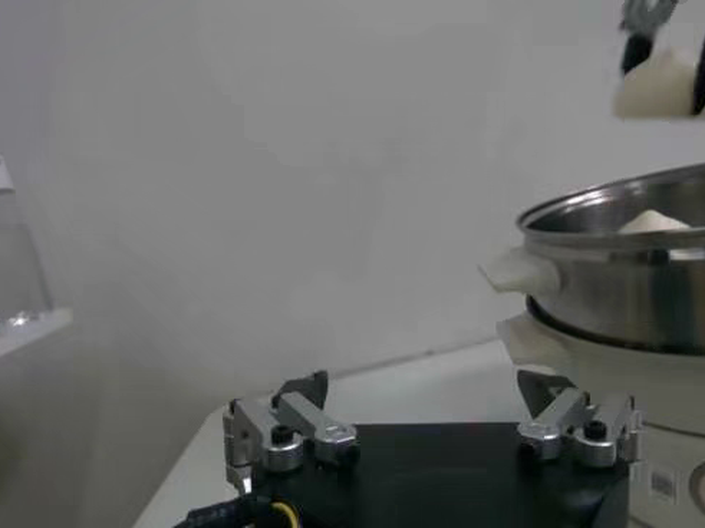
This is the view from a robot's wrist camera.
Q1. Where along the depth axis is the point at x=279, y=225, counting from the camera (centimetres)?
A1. 68.9 centimetres

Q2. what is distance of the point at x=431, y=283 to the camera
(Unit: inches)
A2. 27.4 inches

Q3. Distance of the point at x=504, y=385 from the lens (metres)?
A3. 0.567 metres

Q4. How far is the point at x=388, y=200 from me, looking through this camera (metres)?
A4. 0.675 metres

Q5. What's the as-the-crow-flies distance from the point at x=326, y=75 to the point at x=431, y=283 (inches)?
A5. 12.8 inches

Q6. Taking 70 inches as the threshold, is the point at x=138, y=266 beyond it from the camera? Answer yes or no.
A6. No

